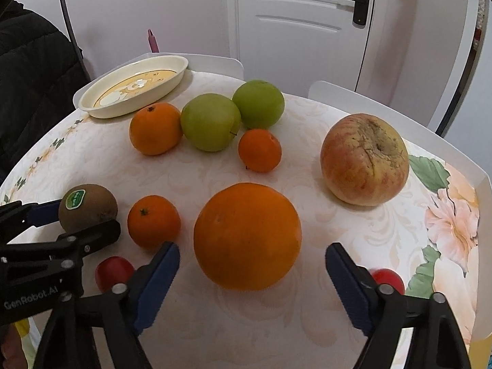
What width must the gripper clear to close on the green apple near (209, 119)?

4.9 cm

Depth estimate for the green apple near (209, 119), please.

16.0 cm

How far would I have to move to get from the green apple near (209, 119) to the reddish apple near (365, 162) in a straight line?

12.0 cm

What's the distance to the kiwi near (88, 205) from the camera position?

11.5 cm

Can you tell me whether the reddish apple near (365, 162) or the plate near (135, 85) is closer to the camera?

The reddish apple

